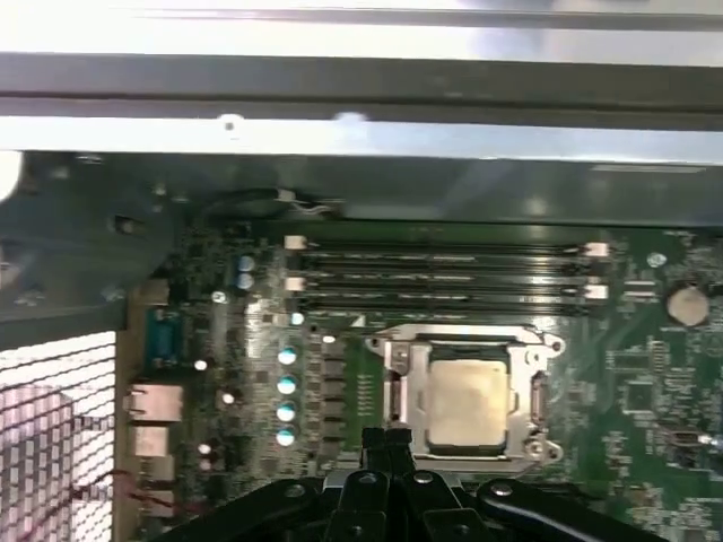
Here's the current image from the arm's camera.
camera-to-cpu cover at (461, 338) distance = 230 mm
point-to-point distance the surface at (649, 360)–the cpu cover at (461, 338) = 100 mm
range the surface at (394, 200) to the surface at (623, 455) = 180 mm
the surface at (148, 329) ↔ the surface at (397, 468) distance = 152 mm
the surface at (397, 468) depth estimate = 127 mm
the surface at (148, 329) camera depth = 222 mm
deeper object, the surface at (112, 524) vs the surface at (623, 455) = the surface at (623, 455)
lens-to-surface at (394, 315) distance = 232 mm
